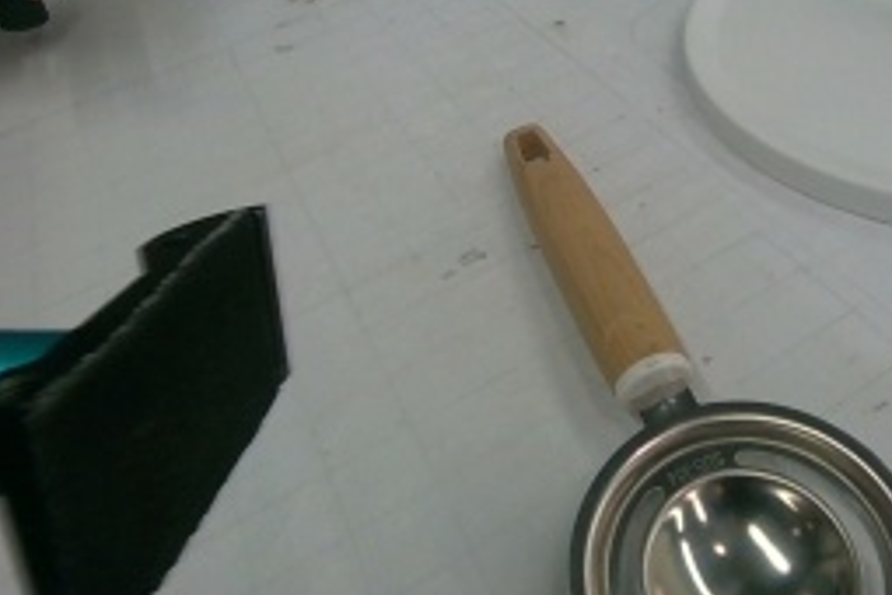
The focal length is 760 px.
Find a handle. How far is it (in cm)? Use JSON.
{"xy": [592, 264], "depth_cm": 21.1}
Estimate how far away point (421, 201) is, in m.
0.272
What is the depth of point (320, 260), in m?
0.256
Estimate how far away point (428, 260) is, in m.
0.249
